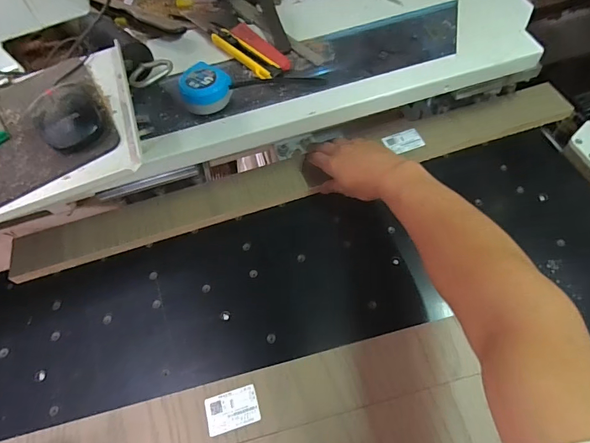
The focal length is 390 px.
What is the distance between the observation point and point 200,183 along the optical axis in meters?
0.612

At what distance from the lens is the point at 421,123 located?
2.184 feet

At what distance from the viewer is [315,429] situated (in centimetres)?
43.9

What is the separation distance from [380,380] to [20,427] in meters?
0.446

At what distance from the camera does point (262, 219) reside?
1.968 feet

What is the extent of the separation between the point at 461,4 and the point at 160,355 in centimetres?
67.7

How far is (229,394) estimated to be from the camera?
46.6cm

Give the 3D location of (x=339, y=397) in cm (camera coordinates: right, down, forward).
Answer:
(5.1, 20.4, 45.3)

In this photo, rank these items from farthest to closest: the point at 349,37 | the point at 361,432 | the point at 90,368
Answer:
the point at 349,37 → the point at 90,368 → the point at 361,432

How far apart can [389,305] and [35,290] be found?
507 mm

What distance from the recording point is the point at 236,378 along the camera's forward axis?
1.563 feet

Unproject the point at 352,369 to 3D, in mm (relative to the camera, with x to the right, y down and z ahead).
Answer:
(69, 177, 467)

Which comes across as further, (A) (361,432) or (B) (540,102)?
(B) (540,102)

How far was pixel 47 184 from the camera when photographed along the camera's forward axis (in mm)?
378

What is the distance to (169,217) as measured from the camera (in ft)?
1.955

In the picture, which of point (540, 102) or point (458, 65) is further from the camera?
point (540, 102)

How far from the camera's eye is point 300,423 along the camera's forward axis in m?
0.444

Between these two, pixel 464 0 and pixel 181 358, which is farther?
pixel 464 0

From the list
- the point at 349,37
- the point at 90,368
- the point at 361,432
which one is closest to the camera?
the point at 361,432

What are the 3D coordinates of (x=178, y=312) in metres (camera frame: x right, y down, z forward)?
(-0.162, 0.126, 0.538)

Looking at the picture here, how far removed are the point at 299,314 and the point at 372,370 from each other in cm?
12.0

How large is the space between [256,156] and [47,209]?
66.6cm

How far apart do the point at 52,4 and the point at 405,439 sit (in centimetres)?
63.2
